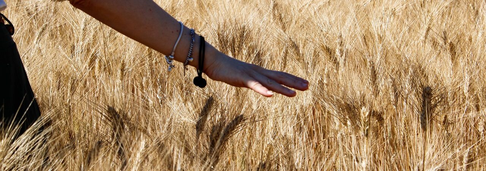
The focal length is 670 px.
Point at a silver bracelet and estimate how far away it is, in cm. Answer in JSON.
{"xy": [171, 56], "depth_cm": 103.9}
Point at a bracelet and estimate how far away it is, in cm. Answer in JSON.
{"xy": [201, 66], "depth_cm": 105.0}
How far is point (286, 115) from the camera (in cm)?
133.2
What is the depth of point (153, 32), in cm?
101.0
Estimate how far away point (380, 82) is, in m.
1.33
